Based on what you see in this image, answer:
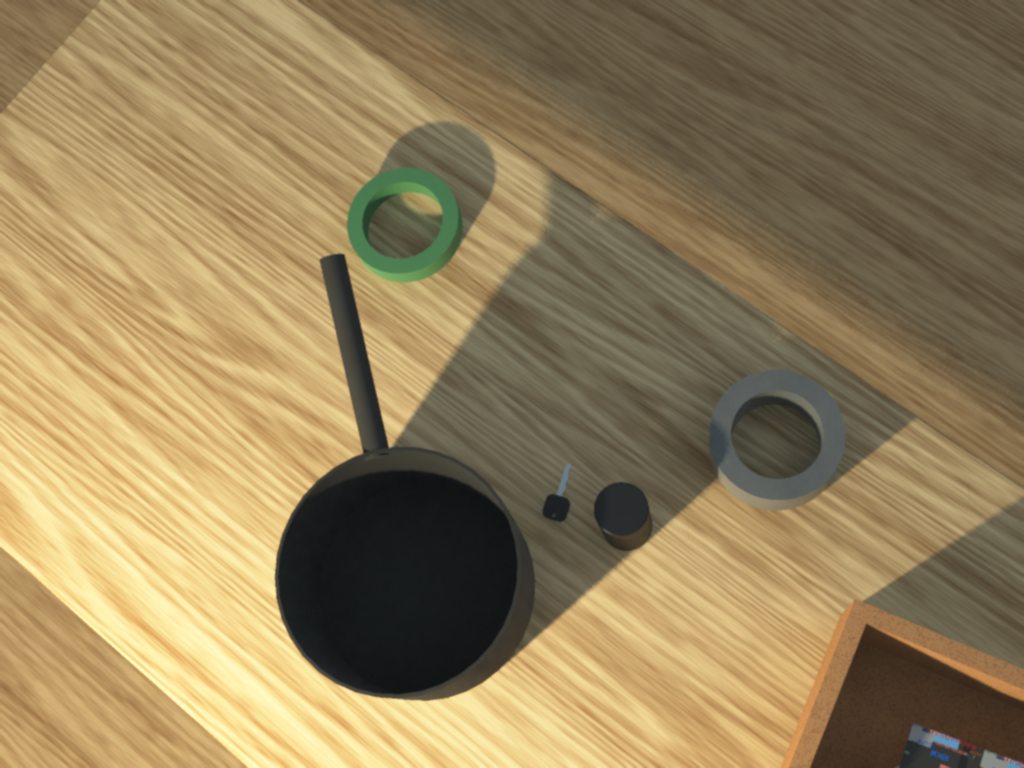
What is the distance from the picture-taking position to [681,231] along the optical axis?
6.937 ft

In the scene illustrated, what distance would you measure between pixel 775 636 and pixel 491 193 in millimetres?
479

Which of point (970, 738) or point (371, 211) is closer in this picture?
point (970, 738)

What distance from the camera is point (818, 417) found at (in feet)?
3.757

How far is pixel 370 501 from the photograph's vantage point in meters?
1.219

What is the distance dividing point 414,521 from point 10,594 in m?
1.149

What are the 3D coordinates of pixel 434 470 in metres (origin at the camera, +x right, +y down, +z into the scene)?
(-0.066, 0.074, 1.173)

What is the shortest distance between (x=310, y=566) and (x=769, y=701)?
0.403m

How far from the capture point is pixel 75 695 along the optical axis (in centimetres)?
205.1

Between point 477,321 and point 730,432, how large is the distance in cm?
26.0

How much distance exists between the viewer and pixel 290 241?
130.2cm

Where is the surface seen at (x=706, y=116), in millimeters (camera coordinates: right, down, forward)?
(307, -422, 2160)

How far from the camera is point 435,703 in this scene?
1.168 m

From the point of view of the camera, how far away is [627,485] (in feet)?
3.650

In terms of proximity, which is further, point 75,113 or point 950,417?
point 950,417

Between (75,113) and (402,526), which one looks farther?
(75,113)

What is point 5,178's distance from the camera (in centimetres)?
136.3
